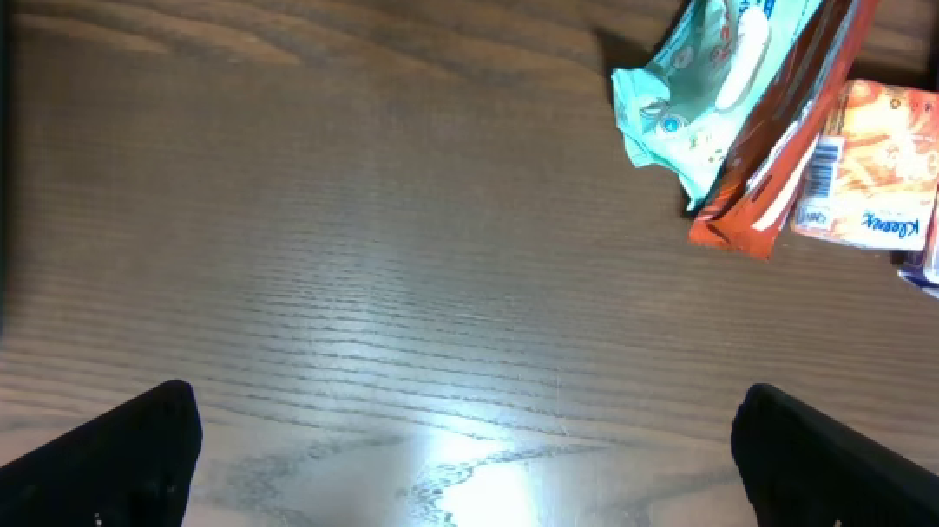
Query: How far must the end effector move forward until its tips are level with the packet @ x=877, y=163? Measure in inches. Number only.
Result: 6.5
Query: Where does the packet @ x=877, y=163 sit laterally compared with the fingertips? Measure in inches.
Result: right: 7.4
